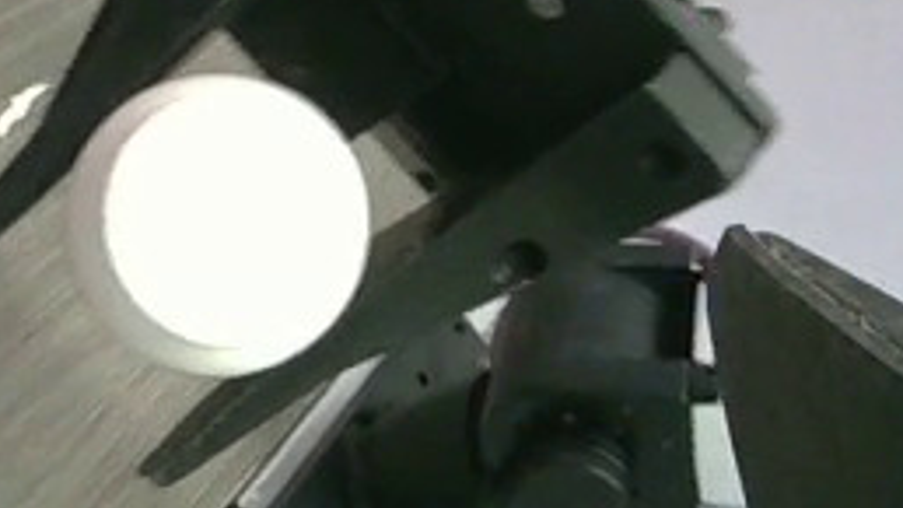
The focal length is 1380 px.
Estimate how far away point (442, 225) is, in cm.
24.5
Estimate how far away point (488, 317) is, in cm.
59.4
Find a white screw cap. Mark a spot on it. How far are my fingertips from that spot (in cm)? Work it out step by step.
Where the fingertips would meet: pixel (305, 250), depth ≈ 14.9 cm
White screw cap: pixel (222, 211), depth ≈ 20.7 cm
Forward = object depth − fingertip depth = 20.7 − 14.9 = 5.8 cm
Right of the fingertips ≈ -1.3 cm
Down from the fingertips ≈ 0.1 cm
Straight-line distance = √(forward² + right² + down²) = √(5.8² + (-1.3)² + 0.1²) = 5.9 cm
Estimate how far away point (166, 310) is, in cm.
20.4
